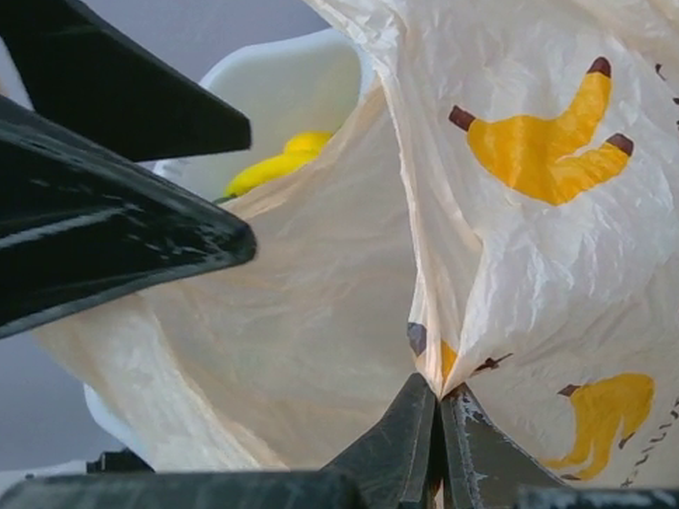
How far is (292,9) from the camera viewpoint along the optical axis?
30.86 inches

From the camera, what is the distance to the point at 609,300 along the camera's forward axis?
0.425ft

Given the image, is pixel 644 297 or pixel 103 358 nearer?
pixel 644 297

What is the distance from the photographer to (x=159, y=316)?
0.639 ft

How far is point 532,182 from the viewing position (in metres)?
0.135

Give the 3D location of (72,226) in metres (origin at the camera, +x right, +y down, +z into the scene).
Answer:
(-0.067, -0.007, 0.169)

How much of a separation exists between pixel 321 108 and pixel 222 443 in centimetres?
43.3

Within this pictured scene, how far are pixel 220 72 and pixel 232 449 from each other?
0.469 meters

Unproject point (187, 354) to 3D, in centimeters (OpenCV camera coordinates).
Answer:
(-4.4, 3.0, 19.2)

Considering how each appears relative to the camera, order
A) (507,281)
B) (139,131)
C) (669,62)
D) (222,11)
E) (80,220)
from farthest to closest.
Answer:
(222,11) > (139,131) > (80,220) > (669,62) > (507,281)

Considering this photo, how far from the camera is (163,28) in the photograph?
0.708 meters

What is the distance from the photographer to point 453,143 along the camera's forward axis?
0.136 metres

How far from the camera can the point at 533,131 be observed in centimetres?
13.8

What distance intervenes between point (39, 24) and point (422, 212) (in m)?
0.175

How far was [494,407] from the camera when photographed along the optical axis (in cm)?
13.1

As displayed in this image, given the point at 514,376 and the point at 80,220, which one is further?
the point at 80,220

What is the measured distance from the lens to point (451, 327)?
0.407 ft

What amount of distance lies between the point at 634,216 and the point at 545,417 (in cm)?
5.4

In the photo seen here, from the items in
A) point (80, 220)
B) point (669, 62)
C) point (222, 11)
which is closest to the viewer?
point (669, 62)

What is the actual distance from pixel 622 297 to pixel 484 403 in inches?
1.58

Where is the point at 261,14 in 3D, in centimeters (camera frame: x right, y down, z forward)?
(-8.8, -28.5, 76.4)

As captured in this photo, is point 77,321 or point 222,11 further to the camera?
point 222,11

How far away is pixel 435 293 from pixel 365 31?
0.202 ft
